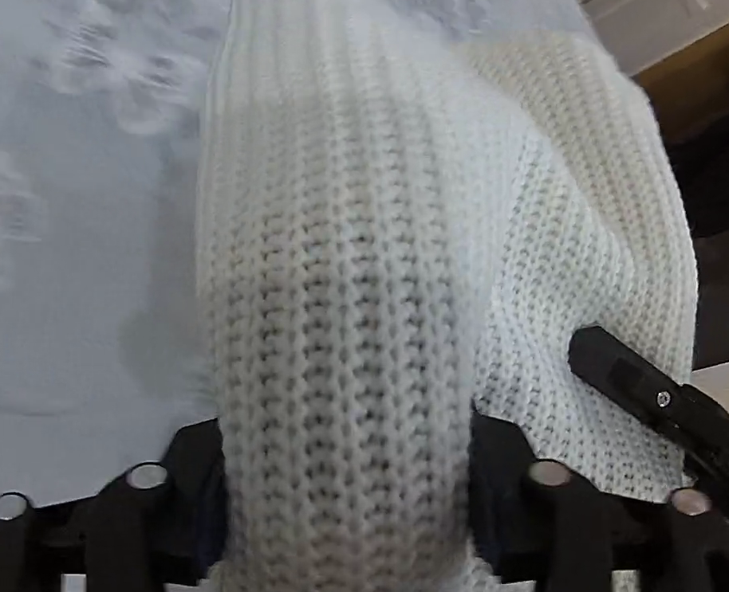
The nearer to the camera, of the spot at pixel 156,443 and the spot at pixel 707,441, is the spot at pixel 707,441.
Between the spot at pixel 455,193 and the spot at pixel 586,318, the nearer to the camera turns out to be the spot at pixel 455,193.
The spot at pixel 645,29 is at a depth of 157.0cm.
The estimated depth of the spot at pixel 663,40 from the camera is 150.1cm.
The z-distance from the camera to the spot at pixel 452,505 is 9.0cm.
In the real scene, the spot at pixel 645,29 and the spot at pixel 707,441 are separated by 211.9cm, point to point.
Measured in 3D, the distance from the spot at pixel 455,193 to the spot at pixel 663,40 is 208.2cm.
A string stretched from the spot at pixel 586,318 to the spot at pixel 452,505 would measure 9.7cm.
